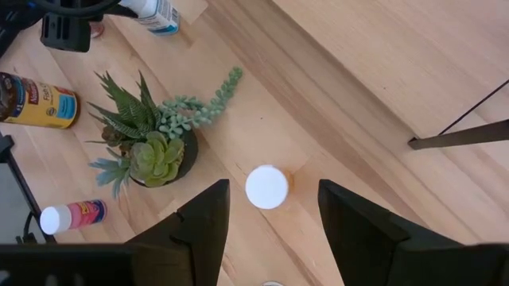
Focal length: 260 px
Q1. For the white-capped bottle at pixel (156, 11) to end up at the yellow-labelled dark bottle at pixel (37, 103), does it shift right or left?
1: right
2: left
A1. 2: left

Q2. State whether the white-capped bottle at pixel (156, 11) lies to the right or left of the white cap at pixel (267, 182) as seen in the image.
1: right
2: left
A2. 2: left

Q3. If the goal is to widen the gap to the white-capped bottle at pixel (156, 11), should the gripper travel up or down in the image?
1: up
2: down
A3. 2: down

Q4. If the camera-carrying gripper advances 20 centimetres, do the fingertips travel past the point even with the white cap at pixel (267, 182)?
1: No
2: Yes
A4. 2: Yes

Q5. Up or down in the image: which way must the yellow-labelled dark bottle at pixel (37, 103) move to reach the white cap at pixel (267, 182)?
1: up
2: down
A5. 2: down

